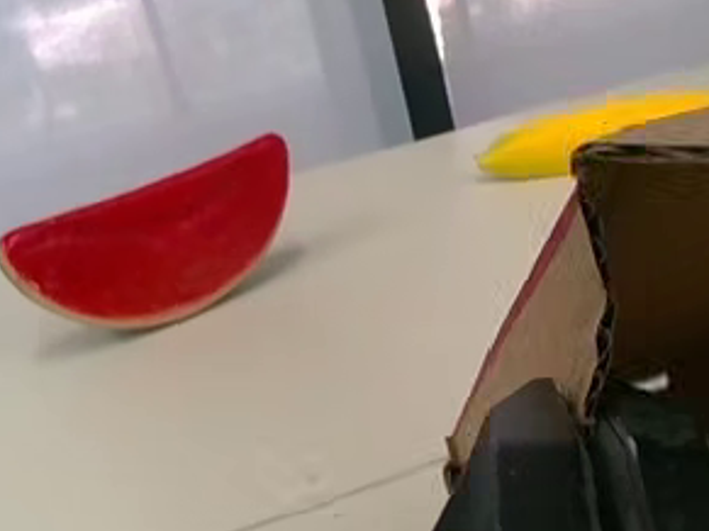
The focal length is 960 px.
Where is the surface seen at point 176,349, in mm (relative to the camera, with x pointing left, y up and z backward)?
(77, -38, -439)

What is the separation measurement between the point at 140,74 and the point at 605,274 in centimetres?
78.3

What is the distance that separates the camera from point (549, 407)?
81 millimetres

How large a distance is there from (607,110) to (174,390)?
0.938 feet

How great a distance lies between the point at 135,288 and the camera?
0.449 metres

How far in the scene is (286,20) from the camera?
834 millimetres

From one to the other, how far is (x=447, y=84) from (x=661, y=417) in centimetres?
82.5

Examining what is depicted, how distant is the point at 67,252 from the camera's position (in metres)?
0.438

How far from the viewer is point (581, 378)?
84mm

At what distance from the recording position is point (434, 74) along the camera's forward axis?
859 millimetres

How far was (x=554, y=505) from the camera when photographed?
0.222ft

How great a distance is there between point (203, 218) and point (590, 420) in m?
0.391

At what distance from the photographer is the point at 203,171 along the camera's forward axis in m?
0.462

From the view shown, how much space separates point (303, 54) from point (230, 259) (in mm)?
415

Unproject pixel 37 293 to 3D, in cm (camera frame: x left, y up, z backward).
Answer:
(13.9, -1.3, -45.1)

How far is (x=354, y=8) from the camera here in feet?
2.756

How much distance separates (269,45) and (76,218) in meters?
0.436

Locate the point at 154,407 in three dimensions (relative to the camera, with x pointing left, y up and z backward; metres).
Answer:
(0.077, -0.056, -0.389)
